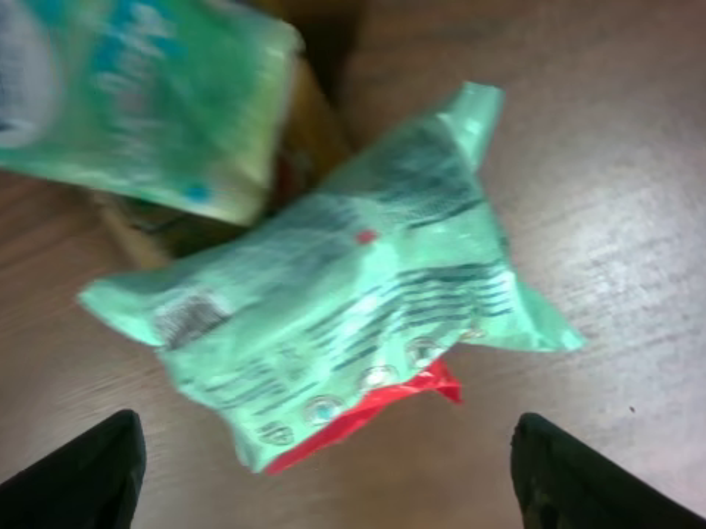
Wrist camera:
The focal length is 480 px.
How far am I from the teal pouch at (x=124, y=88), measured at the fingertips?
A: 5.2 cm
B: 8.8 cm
B

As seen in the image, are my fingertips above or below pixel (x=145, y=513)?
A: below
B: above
B

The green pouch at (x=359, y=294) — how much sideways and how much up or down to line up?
Right by 0.8 cm, up by 1.5 cm.

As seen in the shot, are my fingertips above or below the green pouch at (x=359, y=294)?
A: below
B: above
A

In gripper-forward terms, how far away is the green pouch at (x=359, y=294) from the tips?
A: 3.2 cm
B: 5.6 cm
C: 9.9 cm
A

